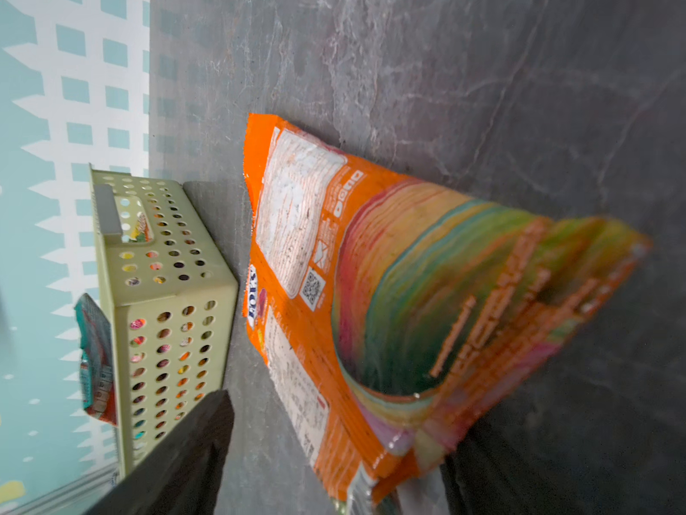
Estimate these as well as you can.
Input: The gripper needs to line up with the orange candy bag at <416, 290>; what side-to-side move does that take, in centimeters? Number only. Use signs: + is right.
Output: +2.1
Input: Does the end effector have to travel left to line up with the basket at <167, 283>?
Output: Yes.
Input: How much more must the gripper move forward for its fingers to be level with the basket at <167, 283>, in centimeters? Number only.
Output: 10.7
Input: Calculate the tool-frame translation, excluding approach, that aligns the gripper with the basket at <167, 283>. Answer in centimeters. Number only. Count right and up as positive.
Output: (-11.6, -2.1)
